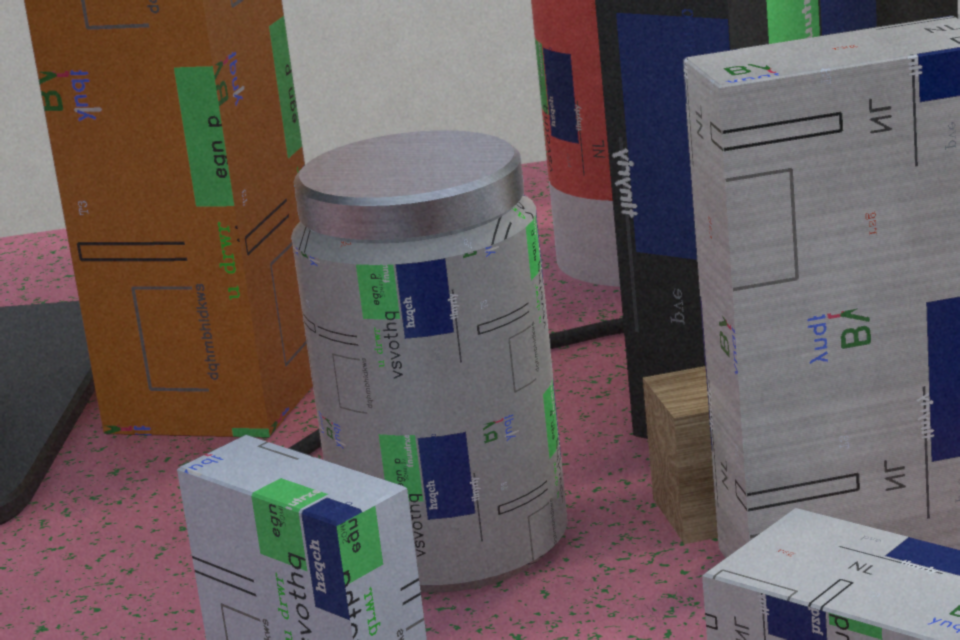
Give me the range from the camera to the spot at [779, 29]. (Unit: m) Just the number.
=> 0.750
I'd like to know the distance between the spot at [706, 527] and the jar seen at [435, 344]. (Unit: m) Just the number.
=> 0.120
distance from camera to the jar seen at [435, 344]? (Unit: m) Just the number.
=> 0.673
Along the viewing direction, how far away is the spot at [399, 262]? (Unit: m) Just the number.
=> 0.663
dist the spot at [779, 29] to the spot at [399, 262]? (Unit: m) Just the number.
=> 0.175
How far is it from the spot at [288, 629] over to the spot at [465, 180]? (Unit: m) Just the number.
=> 0.150
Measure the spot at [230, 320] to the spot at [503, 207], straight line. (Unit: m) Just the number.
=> 0.186
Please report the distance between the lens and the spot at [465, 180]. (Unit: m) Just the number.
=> 0.668
